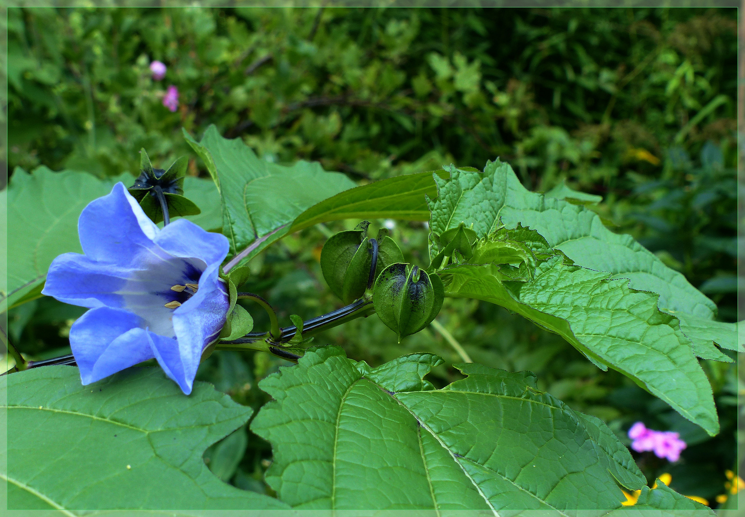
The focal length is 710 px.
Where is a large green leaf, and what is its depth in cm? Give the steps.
Location: (433, 439)
Edge pixels: (254, 421), (636, 466)
Size in the image = sqrt((636 - 254)^2 + (466 - 421)^2) = 385 px
Actual size ≈ 7.2 cm
Depth = focal length * actual size / size in the image = 710 * 7.2 / 385 = 13.3 cm
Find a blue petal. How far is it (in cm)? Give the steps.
Location: (201, 320)
Edge pixels: (186, 376), (219, 264)
Size in the image = sqrt((219 - 186)^2 + (376 - 264)^2) = 117 px
Actual size ≈ 2.2 cm
Depth = focal length * actual size / size in the image = 710 * 2.2 / 117 = 13.4 cm
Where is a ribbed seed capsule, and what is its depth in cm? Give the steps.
Location: (356, 261)
Edge pixels: (327, 282), (389, 237)
Size in the image = sqrt((389 - 327)^2 + (282 - 237)^2) = 77 px
Actual size ≈ 1.7 cm
Depth = focal length * actual size / size in the image = 710 * 1.7 / 77 = 15.7 cm
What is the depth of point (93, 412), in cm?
13.6
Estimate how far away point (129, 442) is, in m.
0.13
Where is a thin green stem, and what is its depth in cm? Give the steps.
Location: (310, 325)
Edge pixels: (217, 349), (373, 307)
Size in the image = sqrt((373 - 217)^2 + (349 - 307)^2) = 162 px
Actual size ≈ 3.6 cm
Depth = focal length * actual size / size in the image = 710 * 3.6 / 162 = 15.8 cm
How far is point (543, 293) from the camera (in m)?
0.14
